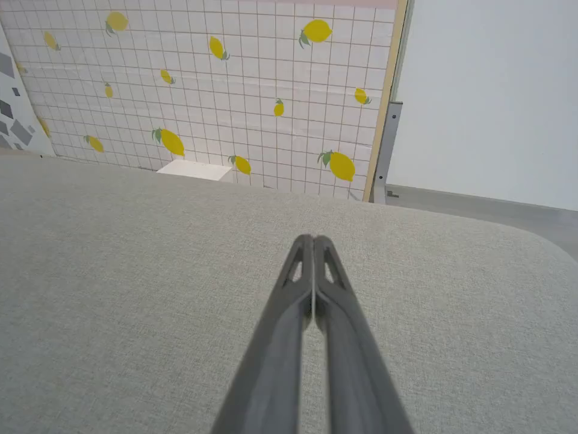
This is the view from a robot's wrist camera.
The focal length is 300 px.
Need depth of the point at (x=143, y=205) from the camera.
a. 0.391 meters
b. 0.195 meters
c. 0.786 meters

a

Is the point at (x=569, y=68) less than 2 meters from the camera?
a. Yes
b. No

a

